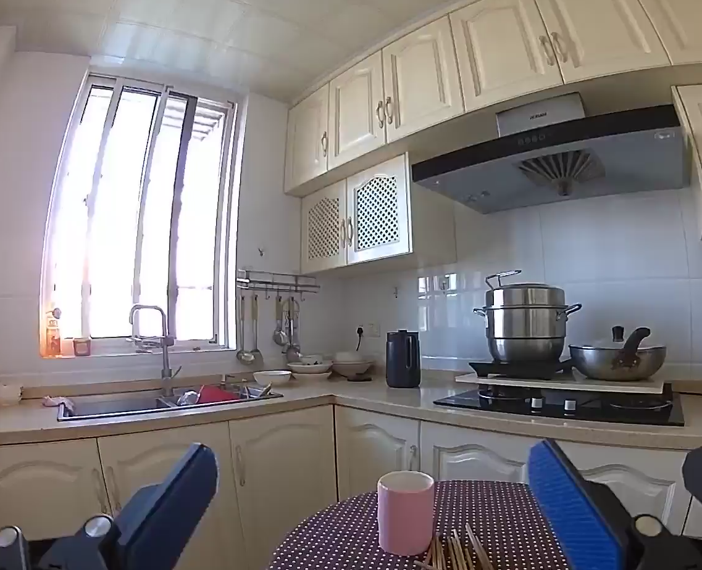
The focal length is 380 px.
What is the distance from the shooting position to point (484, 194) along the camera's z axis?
1.330m

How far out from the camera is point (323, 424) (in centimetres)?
130.6

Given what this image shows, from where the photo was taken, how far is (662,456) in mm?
577

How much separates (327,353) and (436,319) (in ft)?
2.160

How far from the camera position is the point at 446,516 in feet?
1.682

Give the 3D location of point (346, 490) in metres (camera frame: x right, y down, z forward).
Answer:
(-0.026, 0.770, 1.276)

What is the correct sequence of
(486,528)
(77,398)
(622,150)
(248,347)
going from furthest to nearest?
1. (248,347)
2. (77,398)
3. (622,150)
4. (486,528)

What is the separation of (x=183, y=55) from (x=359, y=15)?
0.889m

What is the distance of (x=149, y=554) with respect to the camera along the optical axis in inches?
2.37

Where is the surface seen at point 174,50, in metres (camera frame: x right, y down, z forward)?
(-0.895, -1.224, 1.507)

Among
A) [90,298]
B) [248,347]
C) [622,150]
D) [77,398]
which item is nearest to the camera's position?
[622,150]

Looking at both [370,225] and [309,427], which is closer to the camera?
[309,427]

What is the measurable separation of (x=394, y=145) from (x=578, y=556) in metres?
1.551

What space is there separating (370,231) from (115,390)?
1.248 metres

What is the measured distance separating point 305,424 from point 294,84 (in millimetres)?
1799

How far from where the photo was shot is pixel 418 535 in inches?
16.61

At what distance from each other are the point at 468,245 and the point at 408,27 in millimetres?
1061

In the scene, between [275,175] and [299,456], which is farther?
[275,175]

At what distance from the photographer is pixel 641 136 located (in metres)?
0.714

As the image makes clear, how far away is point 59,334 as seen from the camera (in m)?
1.194

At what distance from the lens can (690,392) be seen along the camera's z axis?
0.843m

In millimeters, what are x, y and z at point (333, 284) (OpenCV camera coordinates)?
(-100, -2, 2123)

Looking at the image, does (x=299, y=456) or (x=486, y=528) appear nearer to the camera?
(x=486, y=528)
